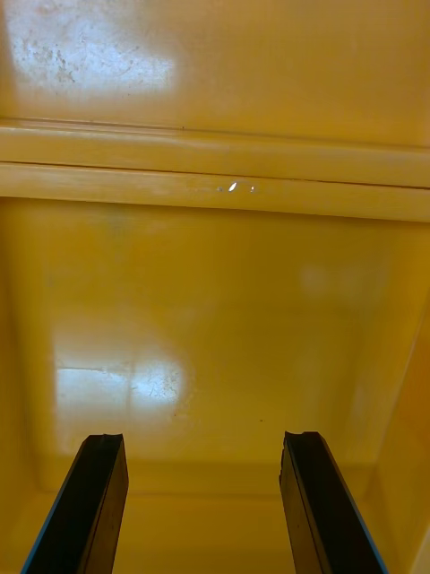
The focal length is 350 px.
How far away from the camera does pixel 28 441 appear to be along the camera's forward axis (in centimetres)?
29.0

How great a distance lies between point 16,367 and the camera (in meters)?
0.264

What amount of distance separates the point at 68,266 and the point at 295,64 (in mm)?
189

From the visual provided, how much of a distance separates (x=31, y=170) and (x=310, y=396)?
0.819ft

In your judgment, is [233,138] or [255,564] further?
[255,564]

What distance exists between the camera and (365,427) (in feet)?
0.966

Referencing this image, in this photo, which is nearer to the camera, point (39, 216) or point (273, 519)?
point (39, 216)

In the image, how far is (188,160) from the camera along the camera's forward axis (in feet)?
0.515

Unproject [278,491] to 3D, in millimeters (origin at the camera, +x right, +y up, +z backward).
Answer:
(66, -195, -319)

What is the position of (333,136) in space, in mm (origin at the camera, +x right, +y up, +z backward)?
(78, 86, -214)

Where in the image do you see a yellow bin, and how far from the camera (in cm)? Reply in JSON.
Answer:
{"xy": [216, 315], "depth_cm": 25.5}

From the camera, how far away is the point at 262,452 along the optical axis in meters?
0.301

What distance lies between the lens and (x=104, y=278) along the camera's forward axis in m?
0.244

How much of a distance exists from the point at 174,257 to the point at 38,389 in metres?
0.154

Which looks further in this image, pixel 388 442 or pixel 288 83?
pixel 388 442

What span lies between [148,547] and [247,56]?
0.368 m

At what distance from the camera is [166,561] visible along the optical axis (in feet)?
0.927

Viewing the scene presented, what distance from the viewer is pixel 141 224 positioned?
0.757ft
